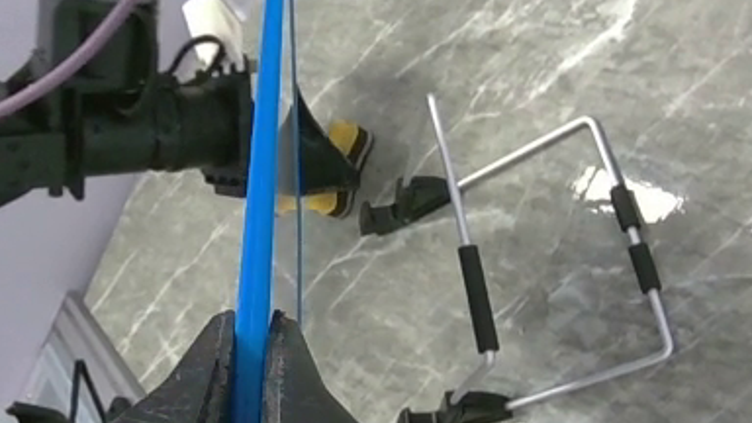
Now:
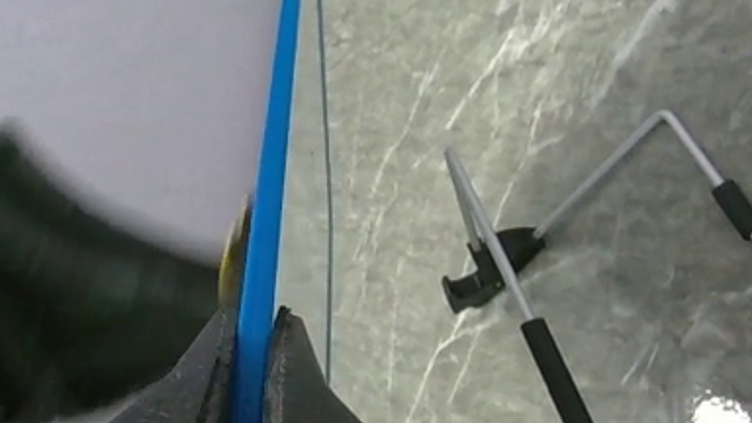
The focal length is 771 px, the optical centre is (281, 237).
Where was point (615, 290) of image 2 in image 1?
[506, 247]
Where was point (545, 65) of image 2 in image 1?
[500, 51]
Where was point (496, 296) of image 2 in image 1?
[400, 229]
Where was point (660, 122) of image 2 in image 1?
[583, 125]
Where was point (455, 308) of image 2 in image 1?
[363, 231]
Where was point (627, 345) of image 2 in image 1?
[503, 292]
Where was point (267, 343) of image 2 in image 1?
on the gripper
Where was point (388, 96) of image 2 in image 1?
[344, 33]
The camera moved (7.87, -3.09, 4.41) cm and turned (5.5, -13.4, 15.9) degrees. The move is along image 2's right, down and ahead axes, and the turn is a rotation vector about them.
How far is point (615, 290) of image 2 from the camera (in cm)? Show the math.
Match in image 1: (506, 247)
Lens distortion: small
Corrected for the turn = (506, 247) rotated by (-5.5, 13.4, -15.9) degrees = (723, 230)
Parallax in x = 723 − 615 = 108 px
Pixels from centre = 723 − 281 = 442 px
Depth = (focal length × move right − pixels from centre × move ahead) ÷ parallax = (771 × 7.87 − 442 × 4.41) ÷ 108 = (6067.77 − 1949.22) ÷ 108 = 4118.55 ÷ 108 = 38.1 cm
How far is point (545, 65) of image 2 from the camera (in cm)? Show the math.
Match in image 1: (500, 51)
Lens distortion: small
Corrected for the turn = (500, 51) rotated by (-5.5, 13.4, -15.9) degrees = (646, 32)
Parallax in x = 646 − 545 = 101 px
Pixels from centre = 646 − 281 = 365 px
Depth = (focal length × move right − pixels from centre × move ahead) ÷ parallax = (771 × 7.87 − 365 × 4.41) ÷ 101 = (6067.77 − 1609.65) ÷ 101 = 4458.12 ÷ 101 = 44.1 cm
